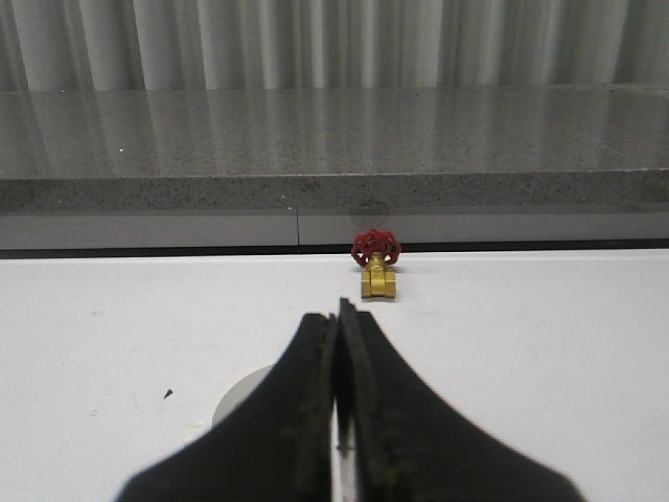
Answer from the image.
Tell me if point (166, 265) is beyond 13 in from the camera.
=> Yes.
What distance separates point (267, 228) from the camera?
=> ~23.1 in.
Which one's nearer, point (590, 436) or point (589, 46)?
=> Point (590, 436).
What's the depth to point (30, 367)?
=> ~16.5 in.
What distance separates point (165, 39) from point (589, 46)?
=> ~35.0 in.
How far back from the lens is point (165, 39)?
=> ~42.9 in.
Point (267, 228) and point (590, 436): distance?
=> ~14.8 in.
Please report the distance between the lens and point (84, 67).
=> ~44.5 in.
